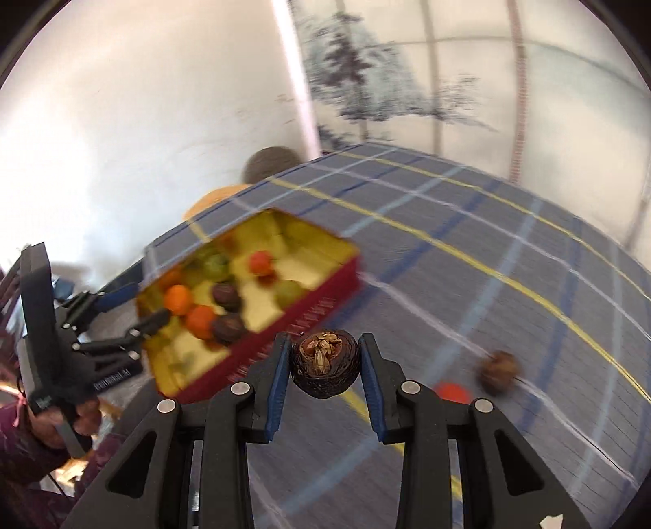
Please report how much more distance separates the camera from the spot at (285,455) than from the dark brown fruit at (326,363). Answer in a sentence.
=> The spot at (285,455) is more remote from the camera than the dark brown fruit at (326,363) by 5.6 centimeters.
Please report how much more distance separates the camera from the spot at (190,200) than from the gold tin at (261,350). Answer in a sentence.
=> The spot at (190,200) is more remote from the camera than the gold tin at (261,350) by 127.2 centimeters.
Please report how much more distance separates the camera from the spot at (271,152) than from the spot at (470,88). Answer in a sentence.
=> The spot at (271,152) is more remote from the camera than the spot at (470,88) by 92.7 centimeters.
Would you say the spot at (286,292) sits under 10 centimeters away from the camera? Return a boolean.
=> False
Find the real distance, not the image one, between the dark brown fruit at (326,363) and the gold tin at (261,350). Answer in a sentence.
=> Measured in 3D, the distance from the dark brown fruit at (326,363) to the gold tin at (261,350) is 11.7 centimeters.
